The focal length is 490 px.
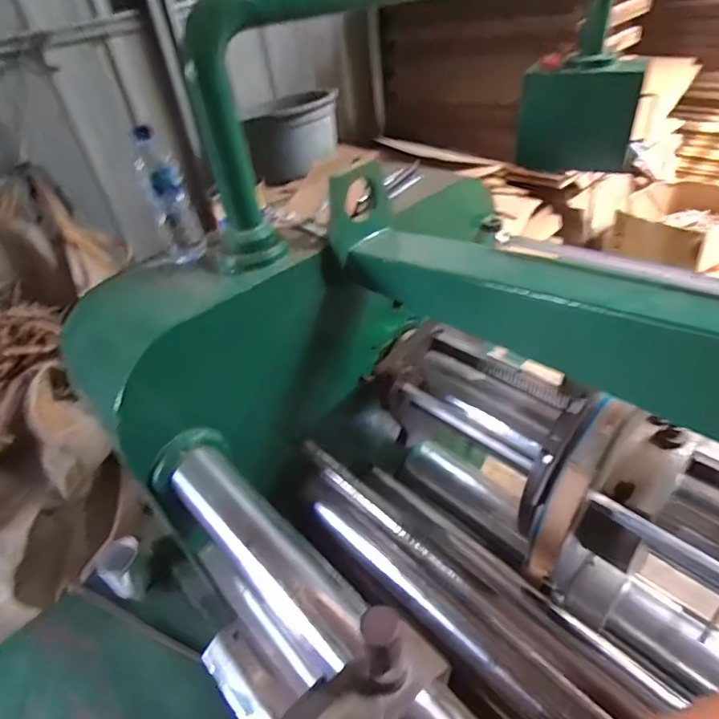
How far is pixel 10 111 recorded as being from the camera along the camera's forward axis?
7.018 feet

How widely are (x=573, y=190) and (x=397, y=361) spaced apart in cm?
212.2

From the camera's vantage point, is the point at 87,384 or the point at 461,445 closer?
the point at 87,384

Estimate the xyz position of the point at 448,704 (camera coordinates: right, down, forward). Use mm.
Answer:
(94, 361, 516)

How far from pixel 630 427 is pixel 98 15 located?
250.0 centimetres

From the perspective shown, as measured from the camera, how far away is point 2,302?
218.2cm

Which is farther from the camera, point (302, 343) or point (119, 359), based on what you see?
point (119, 359)

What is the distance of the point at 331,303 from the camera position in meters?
0.900

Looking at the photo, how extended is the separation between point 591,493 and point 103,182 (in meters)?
2.319

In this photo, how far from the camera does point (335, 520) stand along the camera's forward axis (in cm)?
101.6

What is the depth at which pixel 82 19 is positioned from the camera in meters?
1.993

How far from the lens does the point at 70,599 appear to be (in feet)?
3.569

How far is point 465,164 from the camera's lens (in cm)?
248.5

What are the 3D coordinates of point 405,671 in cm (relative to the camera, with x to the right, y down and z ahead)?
(4.6, 31.1, 49.2)

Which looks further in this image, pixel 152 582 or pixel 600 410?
pixel 152 582

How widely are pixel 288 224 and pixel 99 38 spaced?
185.1 centimetres

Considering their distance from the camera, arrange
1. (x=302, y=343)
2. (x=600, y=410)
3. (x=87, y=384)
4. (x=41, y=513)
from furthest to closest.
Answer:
(x=41, y=513)
(x=87, y=384)
(x=302, y=343)
(x=600, y=410)

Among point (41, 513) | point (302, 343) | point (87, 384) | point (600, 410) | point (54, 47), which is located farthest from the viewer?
point (54, 47)

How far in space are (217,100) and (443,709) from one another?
817 mm

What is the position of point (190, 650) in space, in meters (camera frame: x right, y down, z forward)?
(-0.402, 0.693, 1.174)

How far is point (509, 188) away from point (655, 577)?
1.810 meters

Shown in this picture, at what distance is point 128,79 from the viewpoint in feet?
7.383

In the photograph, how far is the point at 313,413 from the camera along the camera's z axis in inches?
41.91
